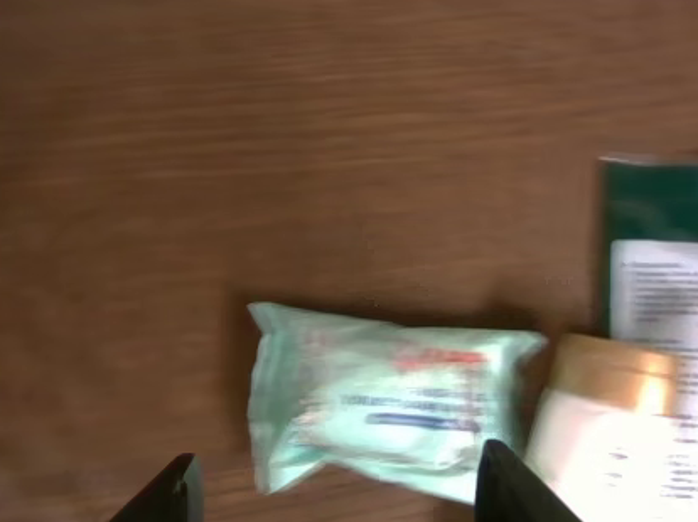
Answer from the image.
Operator: What depth does the camera see the packet at (383, 398) at (mm)? Reply in plain English.
Robot: The packet at (383, 398) lies at roughly 228 millimetres from the camera.
Operator: How far away from the fingertips is the gold cap (mm)? Reply in plain English.
Robot: The Euclidean distance from the gripper fingertips to the gold cap is 170 millimetres.
Operator: How far does the packet at (383, 398) sit to either side of the jaws (mm)? Reply in plain English.
Robot: Measured sideways from the fingers, the position of the packet at (383, 398) is 24 millimetres to the right.
